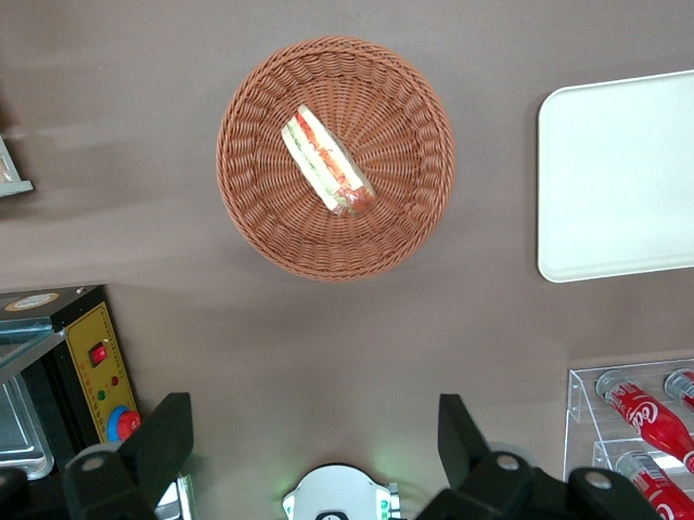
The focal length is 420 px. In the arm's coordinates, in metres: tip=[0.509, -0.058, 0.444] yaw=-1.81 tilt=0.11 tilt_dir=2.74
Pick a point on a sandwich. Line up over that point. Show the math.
Sandwich: at (326, 163)
Where the gripper would land: (344, 218)
Error right in the picture ≈ -0.017 m
Error up in the picture ≈ 0.077 m
Picture right, in the arm's axes = (cos(yaw), sin(yaw)) = (cos(-1.81), sin(-1.81)) = (-0.237, -0.972)
Picture up, in the arm's axes = (-sin(yaw), cos(yaw)) = (0.972, -0.237)
Move = error right * picture right + error up * picture up = -0.017 * (-0.237, -0.972) + 0.077 * (0.972, -0.237) = (0.079, -0.002) m
Target = tip + move = (0.509, -0.058) + (0.079, -0.002) = (0.588, -0.060) m
Distance to move = sqrt(0.079^2 + (-0.002)^2) = 0.079 m
Already lined up (within 0.02 m)? 0.079 >= 0.02, so no
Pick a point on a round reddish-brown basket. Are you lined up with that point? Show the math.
Round reddish-brown basket: at (249, 218)
Where the gripper would land: (344, 218)
Error right in the picture ≈ -0.124 m
Error up in the picture ≈ 0.005 m
Picture right, in the arm's axes = (cos(yaw), sin(yaw)) = (cos(-1.81), sin(-1.81)) = (-0.237, -0.972)
Picture up, in the arm's axes = (-sin(yaw), cos(yaw)) = (0.972, -0.237)
Move = error right * picture right + error up * picture up = -0.124 * (-0.237, -0.972) + 0.005 * (0.972, -0.237) = (0.034, 0.119) m
Target = tip + move = (0.509, -0.058) + (0.034, 0.119) = (0.543, 0.061) m
Distance to move = sqrt(0.034^2 + 0.119^2) = 0.124 m
Lined up (within 0.02 m)? 0.124 >= 0.02, so no
